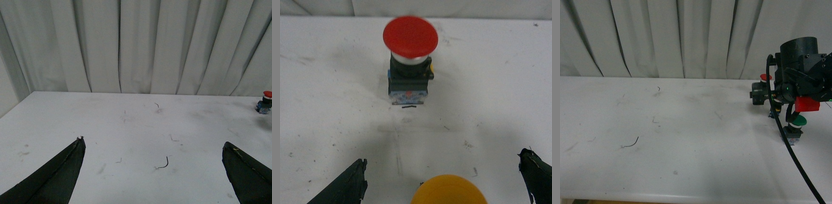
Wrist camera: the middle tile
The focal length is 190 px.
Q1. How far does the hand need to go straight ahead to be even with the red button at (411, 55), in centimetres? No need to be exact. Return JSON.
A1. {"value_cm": 6}

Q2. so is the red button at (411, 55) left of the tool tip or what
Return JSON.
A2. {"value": true}

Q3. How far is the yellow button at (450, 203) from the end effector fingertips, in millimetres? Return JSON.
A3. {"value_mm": 23}

